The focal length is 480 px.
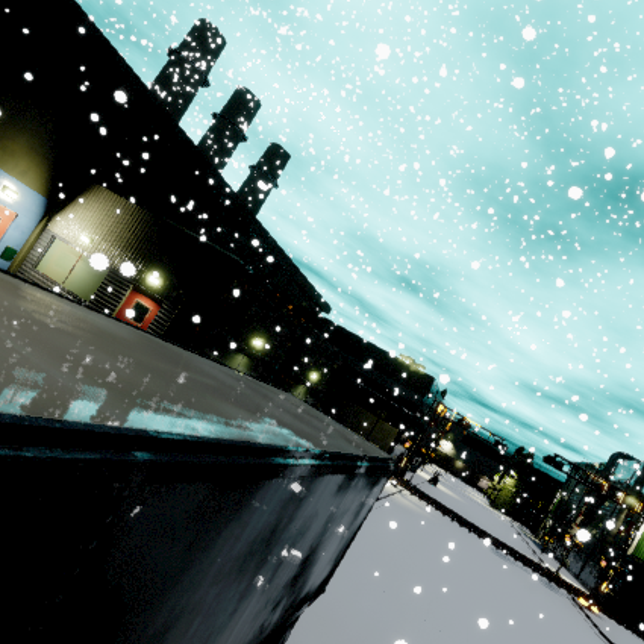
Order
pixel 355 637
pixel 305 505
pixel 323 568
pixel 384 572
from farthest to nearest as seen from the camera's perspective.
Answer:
1. pixel 384 572
2. pixel 355 637
3. pixel 323 568
4. pixel 305 505

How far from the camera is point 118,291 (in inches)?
723

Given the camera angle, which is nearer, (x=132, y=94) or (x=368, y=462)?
(x=368, y=462)

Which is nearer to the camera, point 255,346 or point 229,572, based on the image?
point 229,572

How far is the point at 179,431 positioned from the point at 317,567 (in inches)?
215

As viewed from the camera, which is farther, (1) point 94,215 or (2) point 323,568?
(1) point 94,215

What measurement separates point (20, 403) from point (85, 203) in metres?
20.5

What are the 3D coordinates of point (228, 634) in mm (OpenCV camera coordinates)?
(-862, 2913, 4328)

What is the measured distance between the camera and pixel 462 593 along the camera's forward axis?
1881cm

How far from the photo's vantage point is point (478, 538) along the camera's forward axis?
122 ft

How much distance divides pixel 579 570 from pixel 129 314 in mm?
57390

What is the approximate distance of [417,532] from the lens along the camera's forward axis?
26177 mm

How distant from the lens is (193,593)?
3111mm

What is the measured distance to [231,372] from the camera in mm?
7096

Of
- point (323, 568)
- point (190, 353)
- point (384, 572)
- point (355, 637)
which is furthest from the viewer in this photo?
point (384, 572)

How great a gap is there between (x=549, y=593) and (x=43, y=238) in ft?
119

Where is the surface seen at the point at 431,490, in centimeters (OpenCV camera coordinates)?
(1365, 2107, 5728)

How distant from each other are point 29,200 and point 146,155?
403 inches

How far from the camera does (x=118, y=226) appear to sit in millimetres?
19196

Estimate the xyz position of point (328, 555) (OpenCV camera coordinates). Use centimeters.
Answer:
(11, 359, 709)

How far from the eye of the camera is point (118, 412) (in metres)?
2.09

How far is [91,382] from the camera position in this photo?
7.65 ft

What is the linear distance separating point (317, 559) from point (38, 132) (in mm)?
18395
